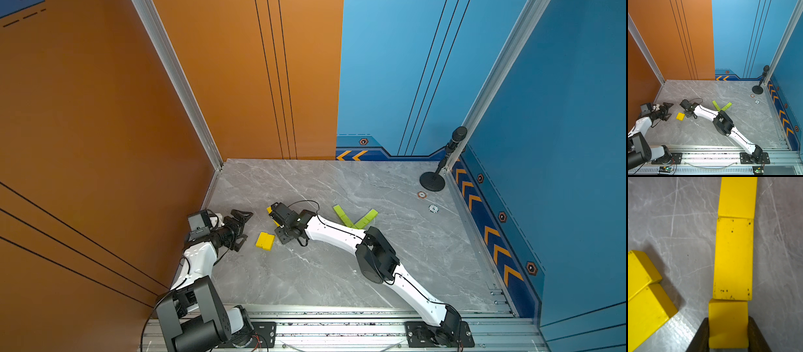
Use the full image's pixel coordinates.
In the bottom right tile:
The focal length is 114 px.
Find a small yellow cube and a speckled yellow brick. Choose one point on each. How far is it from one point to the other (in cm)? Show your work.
Small yellow cube: pixel (728, 318), depth ≈ 8.7 cm
Speckled yellow brick: pixel (733, 258), depth ≈ 9.1 cm
Gap across the image ≈ 4.3 cm
Depth gap = 9.1 − 8.7 = 0.4 cm
Total distance = √(gap across the image² + depth gap²) = √(4.3² + 0.4²) = 4.3 cm
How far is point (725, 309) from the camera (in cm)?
8.8
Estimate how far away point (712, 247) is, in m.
0.107
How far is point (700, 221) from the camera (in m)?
0.110
